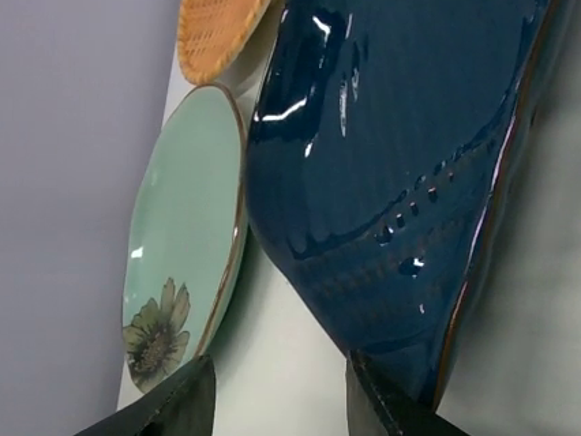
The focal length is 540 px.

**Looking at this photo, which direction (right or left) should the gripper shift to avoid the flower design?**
right

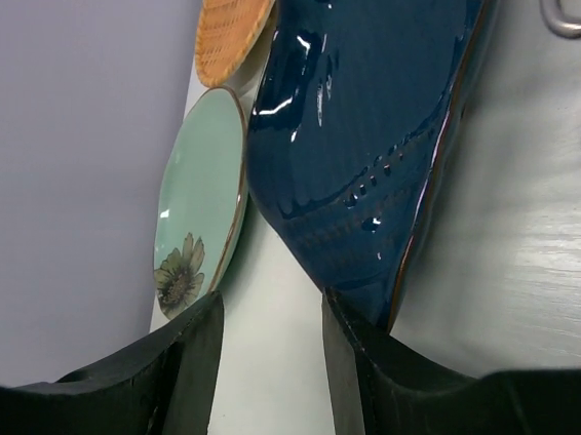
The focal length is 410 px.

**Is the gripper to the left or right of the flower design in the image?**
right

